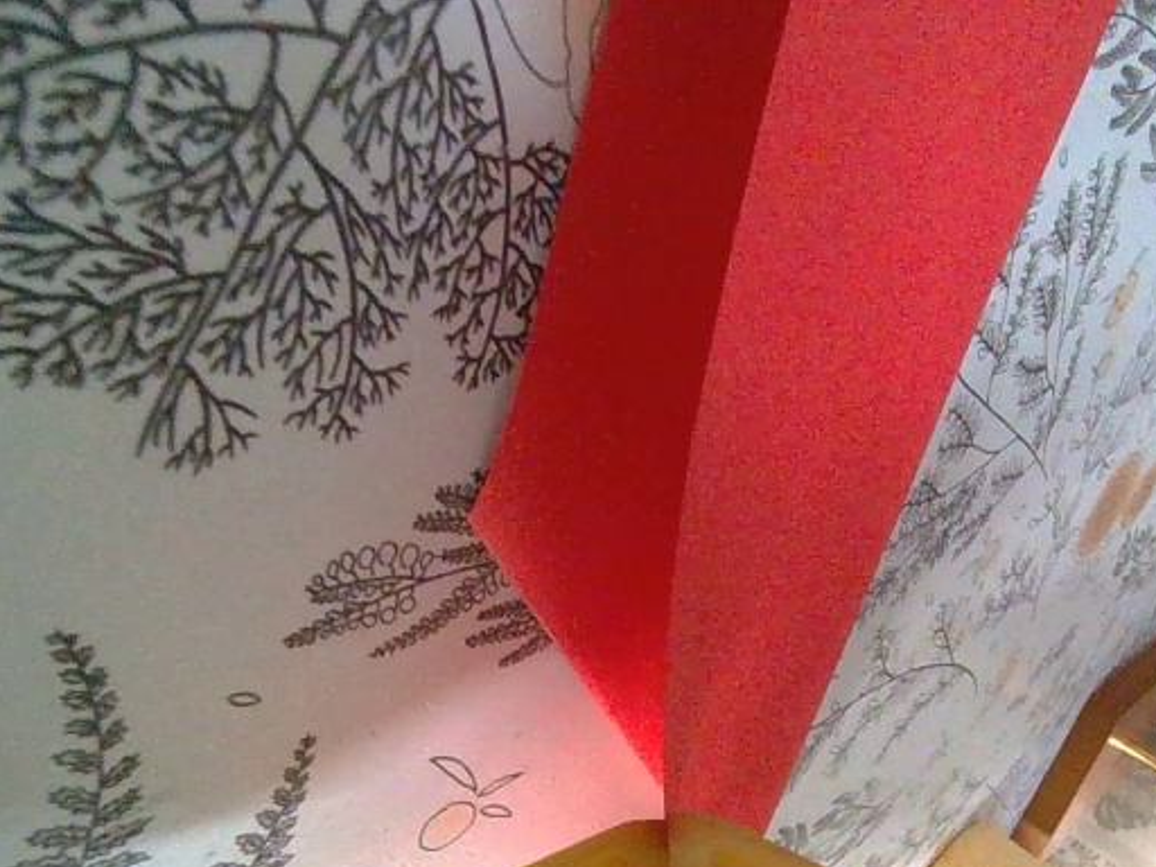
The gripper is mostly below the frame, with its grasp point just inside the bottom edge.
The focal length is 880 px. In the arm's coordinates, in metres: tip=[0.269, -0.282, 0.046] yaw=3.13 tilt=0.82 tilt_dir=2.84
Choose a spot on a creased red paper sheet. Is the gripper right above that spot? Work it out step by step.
Creased red paper sheet: at (798, 195)
Where the gripper would land: (495, 713)
Gap right in the image ≈ 0.044 m
Gap up in the image ≈ 0.056 m
Image right, in the arm's axes = (cos(yaw), sin(yaw)) = (cos(3.13), sin(3.13)) = (-1.000, 0.012)
Image up, in the arm's axes = (-sin(yaw), cos(yaw)) = (-0.012, -1.000)
Move = gap right × image right + gap up × image up = 0.044 × (-1.000, 0.012) + 0.056 × (-0.012, -1.000) = (-0.045, -0.055) m
Goal = tip + move = (0.269, -0.282) + (-0.045, -0.055) = (0.224, -0.337) m
Distance to move = √((-0.045)² + (-0.055)²) = 0.071 m
Lined up (within 0.02 m)? 0.071 ≥ 0.02, so no
